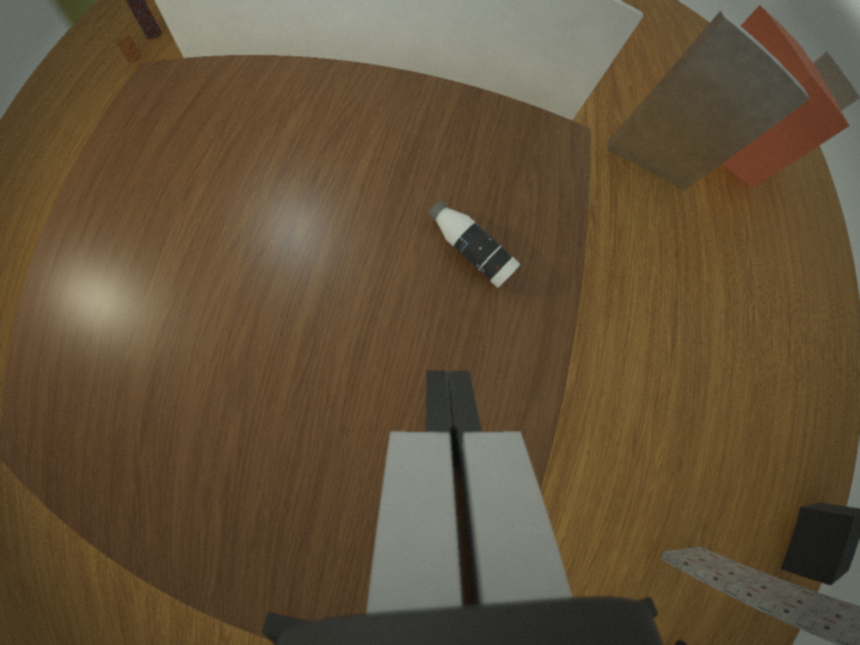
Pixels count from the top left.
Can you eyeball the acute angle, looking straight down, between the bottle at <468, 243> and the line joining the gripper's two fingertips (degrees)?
Approximately 42°

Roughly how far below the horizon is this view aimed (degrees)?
Approximately 79°

